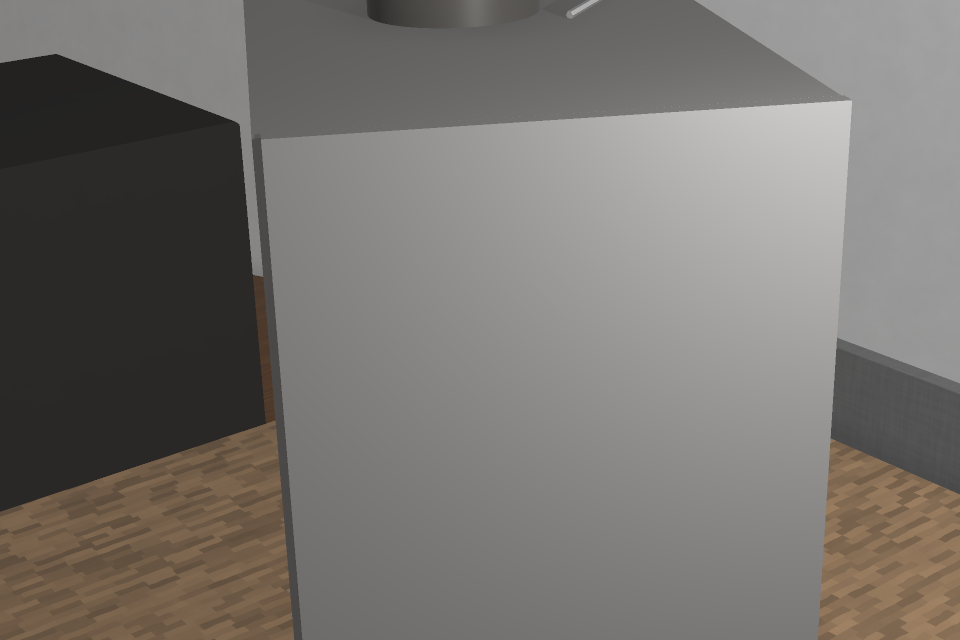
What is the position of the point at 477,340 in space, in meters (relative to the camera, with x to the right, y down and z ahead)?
(-0.001, 0.008, 0.628)

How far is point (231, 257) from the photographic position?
2.053m

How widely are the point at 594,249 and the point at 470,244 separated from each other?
0.050m

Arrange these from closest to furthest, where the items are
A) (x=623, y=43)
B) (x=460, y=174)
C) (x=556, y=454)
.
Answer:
(x=460, y=174) → (x=556, y=454) → (x=623, y=43)

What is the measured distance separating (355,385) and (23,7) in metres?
3.630

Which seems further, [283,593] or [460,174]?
[283,593]

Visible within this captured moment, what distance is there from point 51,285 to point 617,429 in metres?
1.384

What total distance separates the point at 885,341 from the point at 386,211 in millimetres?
2638

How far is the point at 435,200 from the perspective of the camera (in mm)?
604

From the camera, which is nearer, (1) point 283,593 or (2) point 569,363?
(2) point 569,363

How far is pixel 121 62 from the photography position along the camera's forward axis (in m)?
3.876

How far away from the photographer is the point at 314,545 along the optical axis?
2.138 feet

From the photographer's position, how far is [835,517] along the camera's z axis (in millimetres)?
1451

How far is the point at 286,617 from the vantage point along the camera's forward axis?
131.9 cm

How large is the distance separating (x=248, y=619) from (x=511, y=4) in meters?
0.713

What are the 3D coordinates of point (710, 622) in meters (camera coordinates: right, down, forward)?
(0.103, 0.135, 0.696)

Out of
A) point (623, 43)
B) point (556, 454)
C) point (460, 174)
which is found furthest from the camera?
point (623, 43)

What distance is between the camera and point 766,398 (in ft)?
2.160

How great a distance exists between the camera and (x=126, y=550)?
143.1cm

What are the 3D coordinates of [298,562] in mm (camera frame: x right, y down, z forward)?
(-76, 102, 653)

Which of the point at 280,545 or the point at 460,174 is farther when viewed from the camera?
the point at 280,545

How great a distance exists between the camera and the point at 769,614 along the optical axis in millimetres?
700

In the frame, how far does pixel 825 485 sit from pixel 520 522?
0.444 ft
